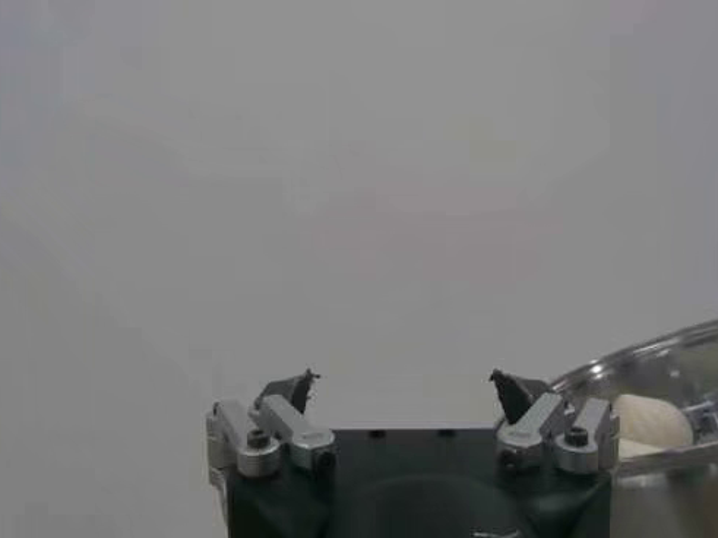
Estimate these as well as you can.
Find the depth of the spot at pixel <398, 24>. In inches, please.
Looks like 29.7in.

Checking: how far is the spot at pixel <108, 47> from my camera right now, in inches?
26.9in, roughly.

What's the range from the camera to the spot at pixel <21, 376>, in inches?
Its depth is about 24.0in.

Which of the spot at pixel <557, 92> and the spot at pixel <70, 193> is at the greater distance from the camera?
The spot at pixel <557, 92> is more distant.

